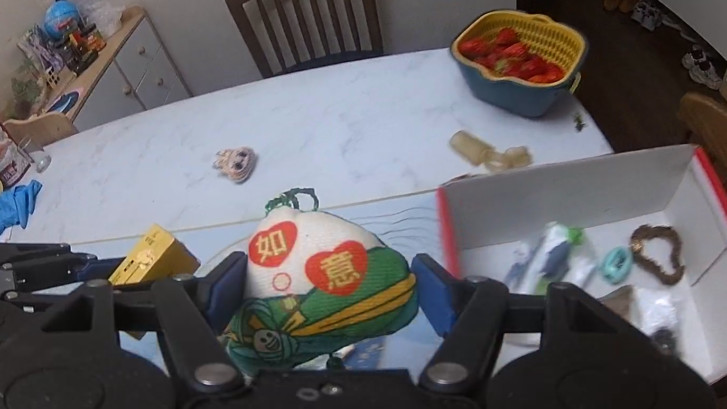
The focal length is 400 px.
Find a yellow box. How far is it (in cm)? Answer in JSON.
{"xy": [150, 257], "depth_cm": 22.0}
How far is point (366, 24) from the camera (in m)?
1.224
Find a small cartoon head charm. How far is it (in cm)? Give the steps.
Location: (236, 163)
Edge pixels: (226, 176), (244, 146)
Span in the image = sqrt((244 - 226)^2 + (176 - 146)^2) = 35 px
Actual span ≈ 5.0 cm
Distance from the camera = focal length * actual span / span in the image = 400 * 5.0 / 35 = 57.1 cm
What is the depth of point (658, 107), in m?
1.323
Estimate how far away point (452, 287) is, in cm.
10.3
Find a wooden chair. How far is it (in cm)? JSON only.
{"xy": [306, 8], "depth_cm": 122.9}
